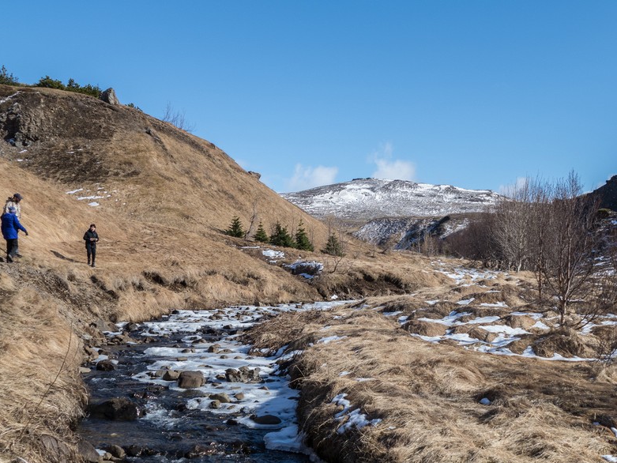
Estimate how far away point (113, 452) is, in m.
8.031
